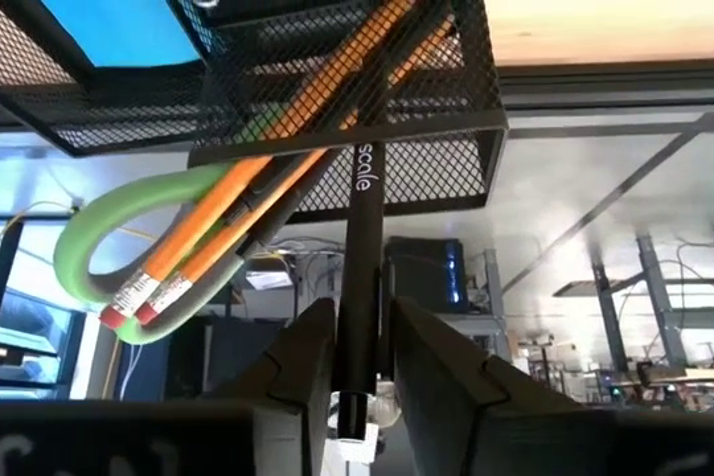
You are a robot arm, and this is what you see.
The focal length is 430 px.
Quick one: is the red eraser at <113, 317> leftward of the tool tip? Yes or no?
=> yes
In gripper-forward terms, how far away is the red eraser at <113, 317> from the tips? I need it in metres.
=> 0.025 metres
